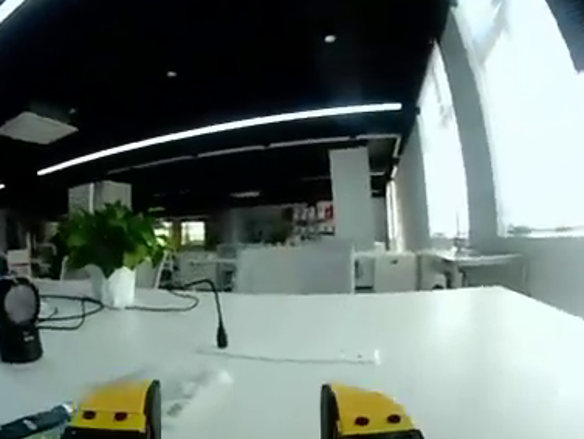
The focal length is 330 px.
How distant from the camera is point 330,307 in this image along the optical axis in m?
0.825

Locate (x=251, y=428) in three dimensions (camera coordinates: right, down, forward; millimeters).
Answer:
(-33, 200, 266)

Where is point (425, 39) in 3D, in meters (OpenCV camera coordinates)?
(1.374, -1.781, 2.740)

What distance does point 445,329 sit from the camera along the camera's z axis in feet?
1.809

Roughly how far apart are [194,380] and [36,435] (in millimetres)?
216

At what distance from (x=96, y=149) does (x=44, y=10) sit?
2938 mm

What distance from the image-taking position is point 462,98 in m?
2.282

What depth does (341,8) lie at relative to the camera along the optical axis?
93.45 inches

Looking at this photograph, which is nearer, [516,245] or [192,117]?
[516,245]

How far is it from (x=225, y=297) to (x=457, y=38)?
253.9cm

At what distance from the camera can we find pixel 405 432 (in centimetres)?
6.9

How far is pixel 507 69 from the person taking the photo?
1.517m

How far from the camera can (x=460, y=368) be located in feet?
1.206

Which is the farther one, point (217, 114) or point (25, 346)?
point (217, 114)

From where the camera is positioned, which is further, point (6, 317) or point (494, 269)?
point (494, 269)

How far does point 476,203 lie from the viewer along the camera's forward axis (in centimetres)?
219.4

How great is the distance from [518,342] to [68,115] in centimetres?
456.4
